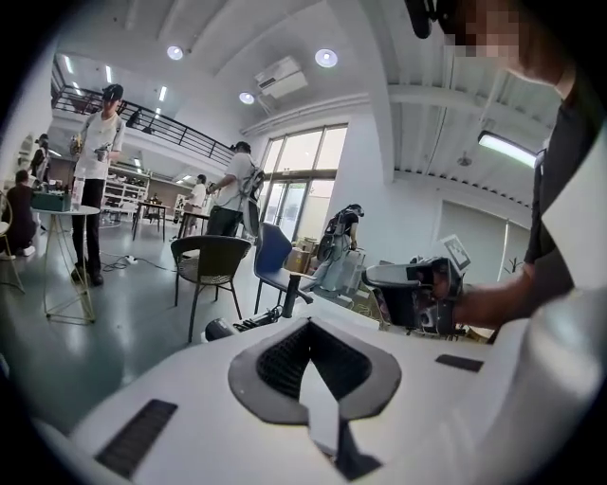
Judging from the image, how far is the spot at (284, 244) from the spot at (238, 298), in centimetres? Just about 78.6 cm.
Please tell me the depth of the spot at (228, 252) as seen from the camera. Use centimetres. The spot at (228, 252) sits about 80.4 cm away.
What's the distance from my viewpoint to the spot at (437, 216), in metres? That's 2.173 m.
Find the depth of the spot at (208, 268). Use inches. I'd say 29.3 in.
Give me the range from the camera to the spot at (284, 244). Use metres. 1.301 m from the camera.
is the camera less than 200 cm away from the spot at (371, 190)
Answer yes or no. No
